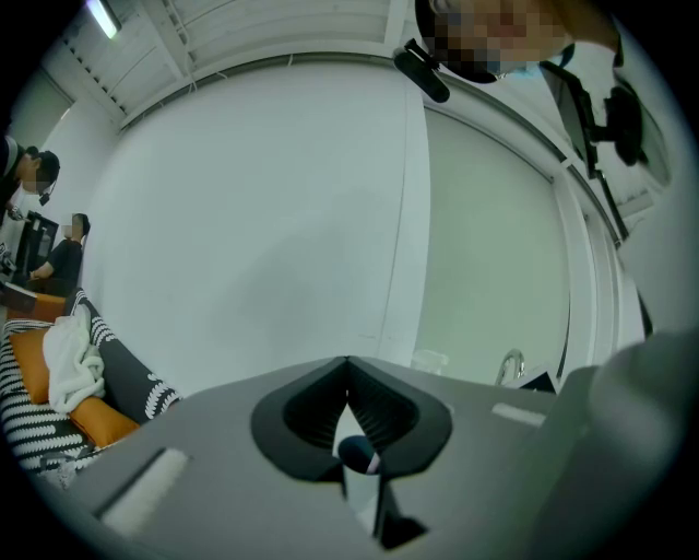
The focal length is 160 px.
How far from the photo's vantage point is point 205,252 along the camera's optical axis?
42.4 centimetres

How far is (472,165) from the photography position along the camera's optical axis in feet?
2.412

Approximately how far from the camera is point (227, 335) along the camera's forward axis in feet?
1.266

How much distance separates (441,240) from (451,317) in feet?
1.100

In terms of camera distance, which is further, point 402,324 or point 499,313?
point 499,313

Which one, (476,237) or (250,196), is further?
(476,237)

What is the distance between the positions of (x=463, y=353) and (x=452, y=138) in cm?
125.5

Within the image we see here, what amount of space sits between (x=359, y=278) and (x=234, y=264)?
364 millimetres

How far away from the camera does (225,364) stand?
36.9 cm

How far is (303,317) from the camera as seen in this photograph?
40.5cm

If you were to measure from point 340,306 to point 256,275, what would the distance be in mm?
247

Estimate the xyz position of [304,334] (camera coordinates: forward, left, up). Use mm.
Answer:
(398, 115, -142)

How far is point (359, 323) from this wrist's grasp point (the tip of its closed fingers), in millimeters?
308

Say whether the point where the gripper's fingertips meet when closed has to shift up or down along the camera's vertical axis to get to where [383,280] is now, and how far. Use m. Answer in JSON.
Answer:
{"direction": "up", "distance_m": 0.048}

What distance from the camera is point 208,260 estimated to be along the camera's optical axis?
0.419 metres

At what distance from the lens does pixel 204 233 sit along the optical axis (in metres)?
0.434

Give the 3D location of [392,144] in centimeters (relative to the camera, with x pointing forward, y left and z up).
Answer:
(51.6, -16.4, 50.8)

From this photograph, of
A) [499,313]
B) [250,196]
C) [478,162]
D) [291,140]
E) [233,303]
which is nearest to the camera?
[233,303]

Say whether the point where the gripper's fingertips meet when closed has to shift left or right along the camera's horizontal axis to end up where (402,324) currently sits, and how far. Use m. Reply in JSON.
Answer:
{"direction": "right", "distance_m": 0.133}

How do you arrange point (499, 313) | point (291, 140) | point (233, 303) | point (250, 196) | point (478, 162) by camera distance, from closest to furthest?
1. point (233, 303)
2. point (250, 196)
3. point (291, 140)
4. point (499, 313)
5. point (478, 162)

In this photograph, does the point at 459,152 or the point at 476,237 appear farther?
the point at 459,152

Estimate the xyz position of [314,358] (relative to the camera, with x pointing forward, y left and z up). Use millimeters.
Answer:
(389, 90, -202)

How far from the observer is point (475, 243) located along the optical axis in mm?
662

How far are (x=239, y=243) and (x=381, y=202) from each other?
17.44 inches

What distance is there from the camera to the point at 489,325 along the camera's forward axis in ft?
2.006

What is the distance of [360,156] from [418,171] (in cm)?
21.0

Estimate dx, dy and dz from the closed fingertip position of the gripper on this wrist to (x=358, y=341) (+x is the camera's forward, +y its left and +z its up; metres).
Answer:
(0.293, -0.016, -0.108)
